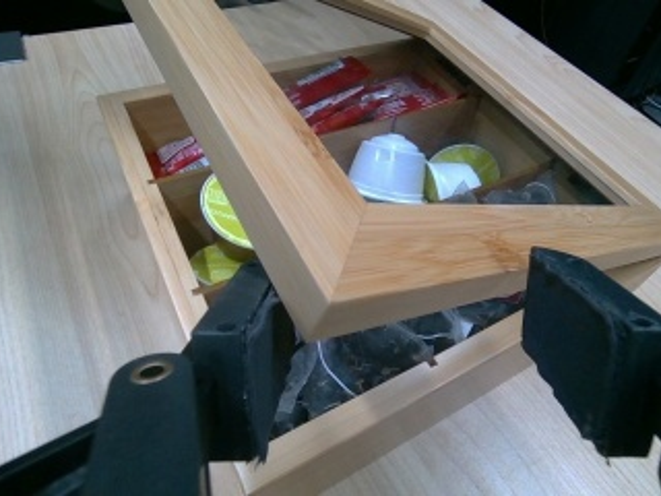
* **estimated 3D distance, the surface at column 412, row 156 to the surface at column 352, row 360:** 123 mm
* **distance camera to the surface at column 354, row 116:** 269 mm
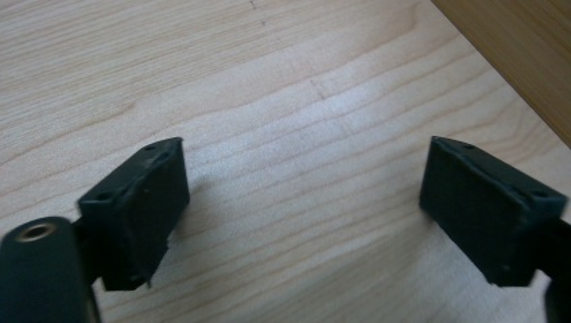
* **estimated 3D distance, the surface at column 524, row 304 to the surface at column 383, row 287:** 42 mm
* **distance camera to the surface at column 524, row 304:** 87 mm
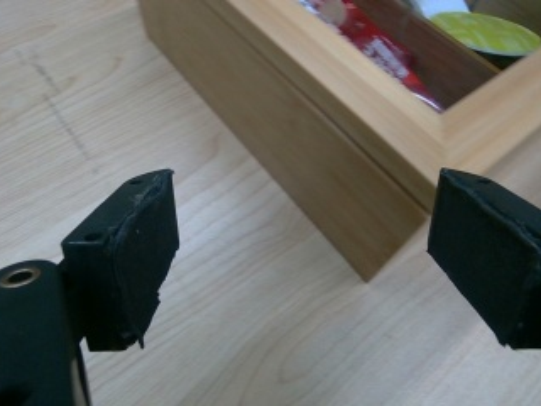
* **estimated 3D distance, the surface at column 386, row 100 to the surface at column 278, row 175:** 85 mm
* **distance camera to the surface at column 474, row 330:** 175 mm
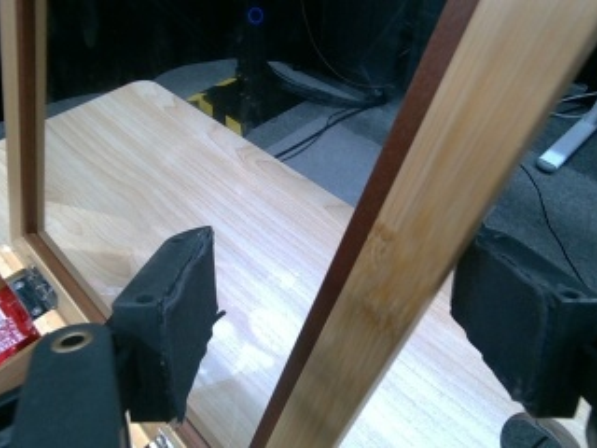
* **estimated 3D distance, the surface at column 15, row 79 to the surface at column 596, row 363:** 243 mm
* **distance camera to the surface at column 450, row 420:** 258 mm
